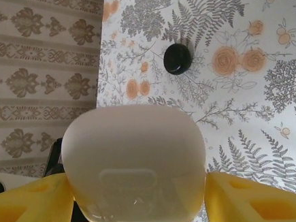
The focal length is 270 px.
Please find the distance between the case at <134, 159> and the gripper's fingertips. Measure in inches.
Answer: The fingertips are 0.8 inches from the case at <134, 159>.
